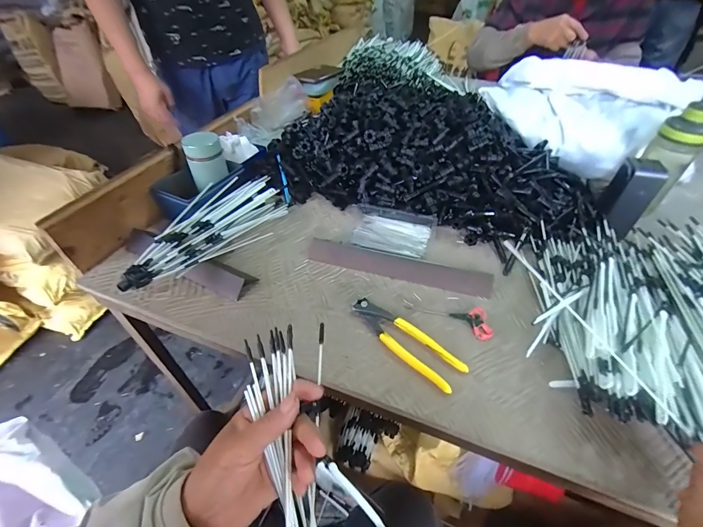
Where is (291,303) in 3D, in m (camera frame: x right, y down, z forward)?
(-0.085, 0.057, 0.481)

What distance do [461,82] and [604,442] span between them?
1.215m

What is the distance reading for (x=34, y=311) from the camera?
140.1 cm

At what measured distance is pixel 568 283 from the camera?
0.474 meters

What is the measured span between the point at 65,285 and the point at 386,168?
4.834 ft

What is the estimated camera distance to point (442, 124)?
0.670 metres

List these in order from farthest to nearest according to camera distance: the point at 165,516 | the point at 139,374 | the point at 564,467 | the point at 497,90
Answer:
the point at 139,374, the point at 497,90, the point at 564,467, the point at 165,516

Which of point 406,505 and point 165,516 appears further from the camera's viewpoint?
point 406,505

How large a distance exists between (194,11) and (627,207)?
45.11 inches

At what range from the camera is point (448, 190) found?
0.612 meters

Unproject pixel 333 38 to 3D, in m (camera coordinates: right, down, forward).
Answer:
(-0.059, -0.748, 1.119)

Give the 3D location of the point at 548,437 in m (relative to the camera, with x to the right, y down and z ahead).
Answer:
(0.209, 0.185, 0.357)

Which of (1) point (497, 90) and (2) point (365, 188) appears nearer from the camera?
(2) point (365, 188)

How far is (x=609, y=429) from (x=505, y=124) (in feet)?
1.904

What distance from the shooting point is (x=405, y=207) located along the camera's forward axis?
0.610m

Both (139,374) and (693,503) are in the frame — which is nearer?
(693,503)

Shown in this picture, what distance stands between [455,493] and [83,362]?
1451 mm

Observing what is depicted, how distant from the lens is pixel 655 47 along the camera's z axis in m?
1.916

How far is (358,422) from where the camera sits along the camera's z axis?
0.925m

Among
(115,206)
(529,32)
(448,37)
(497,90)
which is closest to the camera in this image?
(115,206)

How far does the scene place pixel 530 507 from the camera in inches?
36.55

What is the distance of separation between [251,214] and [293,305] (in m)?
0.202

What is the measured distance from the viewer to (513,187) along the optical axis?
2.029ft
